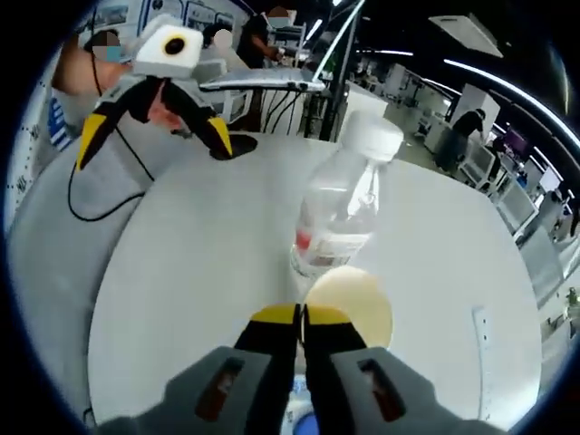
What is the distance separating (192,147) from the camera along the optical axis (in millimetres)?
357

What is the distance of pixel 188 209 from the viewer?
24.5 cm

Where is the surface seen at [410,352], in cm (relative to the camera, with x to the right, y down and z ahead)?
(13.4, 15.9, 15.8)

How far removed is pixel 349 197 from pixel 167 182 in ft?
1.035

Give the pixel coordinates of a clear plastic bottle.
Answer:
(340, 217)

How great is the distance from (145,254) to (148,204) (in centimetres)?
9.7

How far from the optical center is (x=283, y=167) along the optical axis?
34.8 centimetres

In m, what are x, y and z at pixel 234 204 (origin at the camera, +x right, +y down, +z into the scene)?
(-0.094, -0.023, 0.267)

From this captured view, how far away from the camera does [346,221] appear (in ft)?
0.372

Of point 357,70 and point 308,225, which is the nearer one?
point 308,225

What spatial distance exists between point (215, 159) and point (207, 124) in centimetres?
19.4

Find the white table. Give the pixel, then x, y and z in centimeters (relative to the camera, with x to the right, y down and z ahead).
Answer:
(181, 272), at (-13.5, 6.0, 18.5)

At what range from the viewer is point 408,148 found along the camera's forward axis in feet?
8.863

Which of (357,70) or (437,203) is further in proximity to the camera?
(357,70)

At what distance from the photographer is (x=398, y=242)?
0.271 meters

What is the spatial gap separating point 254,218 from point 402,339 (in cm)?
25.0

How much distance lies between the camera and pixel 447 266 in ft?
0.830

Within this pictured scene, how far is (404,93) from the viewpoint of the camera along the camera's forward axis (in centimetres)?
369.1

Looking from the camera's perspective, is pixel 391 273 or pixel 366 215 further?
pixel 391 273
